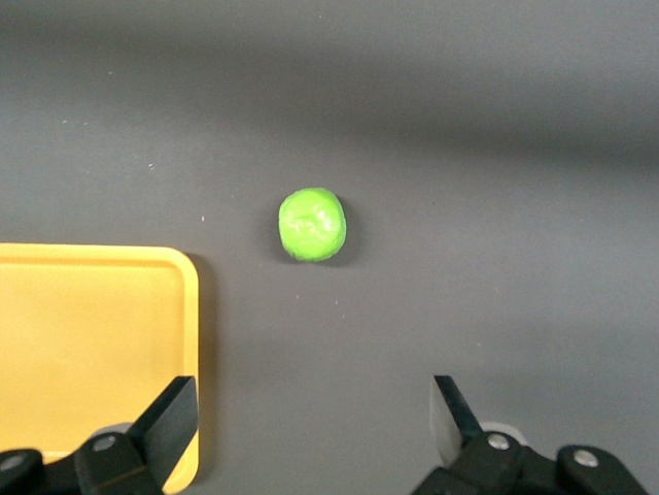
dist the surface at x=58, y=108 to the surface at x=438, y=259?
=> 44.4 cm
what depth is the surface at x=579, y=327 at
=> 44.1 cm
is the surface at x=438, y=259 closer than 24 cm to the camera
=> no
Tell me the distance from the viewpoint to the surface at x=620, y=382.
=> 44.4 cm
Compute the norm of the vector from the surface at x=339, y=266 to the surface at x=620, y=382.
=> 34.3 cm
